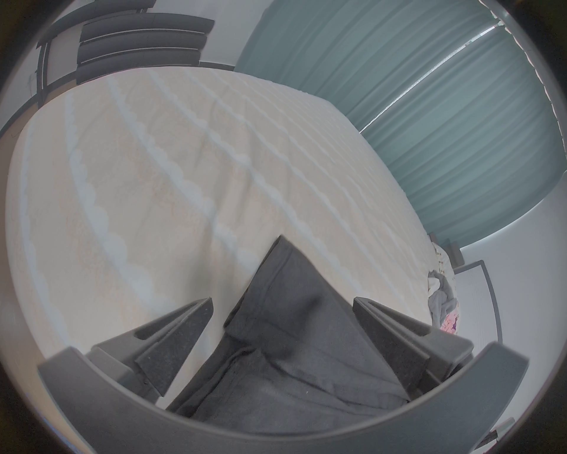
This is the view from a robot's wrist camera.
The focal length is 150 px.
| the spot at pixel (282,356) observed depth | 10 centimeters |
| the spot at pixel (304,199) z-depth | 21 centimeters |
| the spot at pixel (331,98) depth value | 108 centimeters |
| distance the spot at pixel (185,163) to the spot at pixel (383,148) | 154 centimeters |
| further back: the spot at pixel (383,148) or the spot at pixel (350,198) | the spot at pixel (383,148) |
